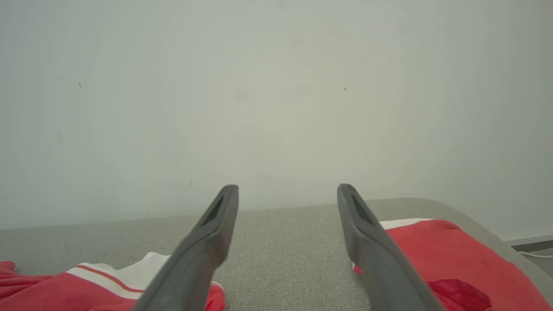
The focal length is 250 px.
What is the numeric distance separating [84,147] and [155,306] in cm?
64.4

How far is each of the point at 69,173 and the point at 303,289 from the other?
0.603m

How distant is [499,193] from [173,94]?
85.8cm

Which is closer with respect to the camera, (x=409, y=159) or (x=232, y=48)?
(x=232, y=48)

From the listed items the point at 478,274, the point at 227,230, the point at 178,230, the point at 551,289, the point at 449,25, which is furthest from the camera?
the point at 449,25

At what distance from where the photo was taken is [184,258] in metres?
0.072

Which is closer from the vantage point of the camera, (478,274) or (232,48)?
(478,274)

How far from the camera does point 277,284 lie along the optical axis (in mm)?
263

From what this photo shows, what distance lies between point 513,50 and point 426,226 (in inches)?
21.52

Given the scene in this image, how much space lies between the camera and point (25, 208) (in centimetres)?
60.6

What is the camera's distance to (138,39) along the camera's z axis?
1.669ft

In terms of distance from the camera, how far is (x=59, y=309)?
19.6cm

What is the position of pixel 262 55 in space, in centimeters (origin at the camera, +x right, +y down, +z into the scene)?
(-2.7, -20.5, 51.8)

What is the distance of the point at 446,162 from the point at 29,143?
0.969 metres

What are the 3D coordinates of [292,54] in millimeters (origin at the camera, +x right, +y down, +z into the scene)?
(33, -209, 517)

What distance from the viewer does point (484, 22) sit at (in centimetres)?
50.1

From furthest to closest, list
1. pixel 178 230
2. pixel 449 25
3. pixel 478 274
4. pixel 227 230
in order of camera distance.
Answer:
pixel 449 25
pixel 178 230
pixel 478 274
pixel 227 230

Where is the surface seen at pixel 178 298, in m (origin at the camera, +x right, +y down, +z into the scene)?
(-0.024, 0.035, 0.061)

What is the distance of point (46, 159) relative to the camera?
57.3cm

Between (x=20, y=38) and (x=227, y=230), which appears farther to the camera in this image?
(x=20, y=38)

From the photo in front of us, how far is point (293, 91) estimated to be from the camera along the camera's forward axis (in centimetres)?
53.8

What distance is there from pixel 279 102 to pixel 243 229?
0.288m

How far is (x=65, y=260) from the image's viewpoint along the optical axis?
1.093 feet
